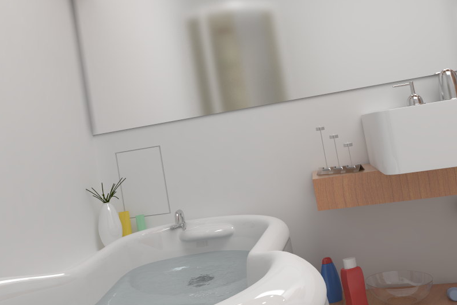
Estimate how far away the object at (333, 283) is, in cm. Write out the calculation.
Edge pixels: (325, 257), (337, 302)
Real size ≈ 19.5 cm
Apparent size = √((337 − 325)² + (302 − 257)²) = 47 px
Focal length ≈ 510 px
Distance = focal length × real size ÷ apparent size = 510 × 19.5 ÷ 47 = 211.6 cm
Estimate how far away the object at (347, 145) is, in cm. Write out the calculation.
Edge pixels: (322, 126), (321, 175)
Real size ≈ 19.7 cm
Apparent size = √((322 − 321)² + (175 − 126)²) = 49 px
Distance = focal length × real size ÷ apparent size = 510 × 19.7 ÷ 49 = 205.0 cm
